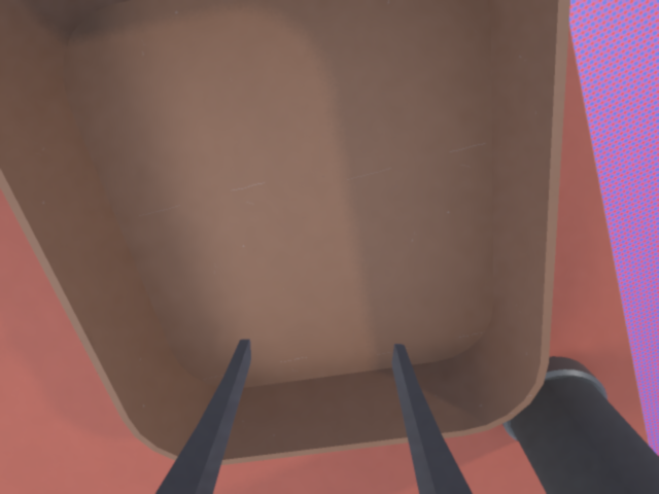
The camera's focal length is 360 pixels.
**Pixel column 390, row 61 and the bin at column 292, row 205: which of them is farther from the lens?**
The bin at column 292, row 205.

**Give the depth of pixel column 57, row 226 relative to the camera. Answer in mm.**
About 214 mm.

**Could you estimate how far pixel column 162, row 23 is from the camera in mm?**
About 222 mm.

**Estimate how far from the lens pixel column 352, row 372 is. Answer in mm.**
About 321 mm.

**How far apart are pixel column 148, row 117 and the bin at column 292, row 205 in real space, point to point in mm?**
About 112 mm.

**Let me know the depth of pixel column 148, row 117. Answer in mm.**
About 242 mm.

